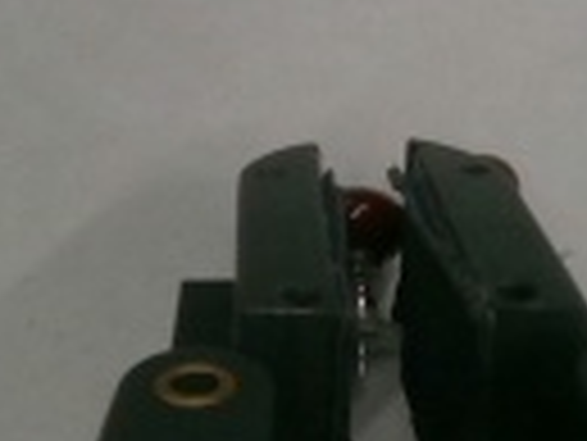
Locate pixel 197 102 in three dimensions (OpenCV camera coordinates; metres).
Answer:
(-0.012, -0.015, 0.123)

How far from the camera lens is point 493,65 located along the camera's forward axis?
13.1 centimetres

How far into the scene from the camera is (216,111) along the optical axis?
4.84 inches

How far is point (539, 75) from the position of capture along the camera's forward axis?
0.131 m

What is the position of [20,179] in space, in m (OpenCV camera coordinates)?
(-0.033, -0.005, 0.116)

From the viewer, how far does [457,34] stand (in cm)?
13.2

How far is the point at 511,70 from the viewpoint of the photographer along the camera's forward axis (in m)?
0.131

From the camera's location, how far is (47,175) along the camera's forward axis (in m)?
0.117

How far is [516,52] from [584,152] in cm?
1.6

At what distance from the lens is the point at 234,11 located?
0.129 metres

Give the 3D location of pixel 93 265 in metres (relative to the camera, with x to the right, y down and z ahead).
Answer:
(-0.023, 0.005, 0.113)

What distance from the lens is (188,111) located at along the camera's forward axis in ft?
0.402

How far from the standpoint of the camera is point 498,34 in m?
0.133
